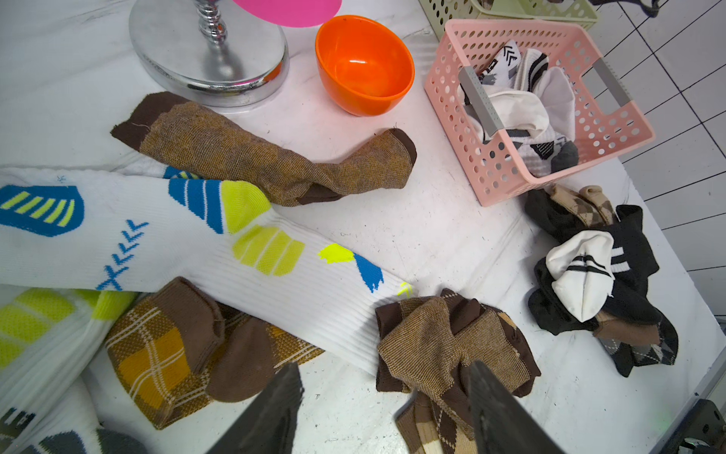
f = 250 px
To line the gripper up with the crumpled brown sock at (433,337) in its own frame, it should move 4.7 centimeters to the right and 8.2 centimeters down.
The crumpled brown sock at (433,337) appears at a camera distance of 20.9 centimeters.
